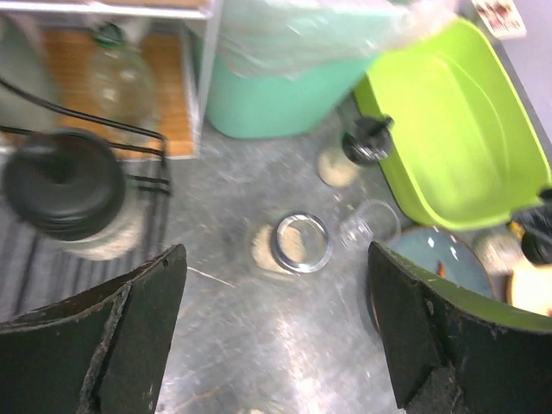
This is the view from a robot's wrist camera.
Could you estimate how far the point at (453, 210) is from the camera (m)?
About 0.565 metres.
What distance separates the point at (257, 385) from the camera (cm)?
I'd say 41.3 centimetres.
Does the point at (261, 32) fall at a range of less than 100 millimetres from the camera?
no
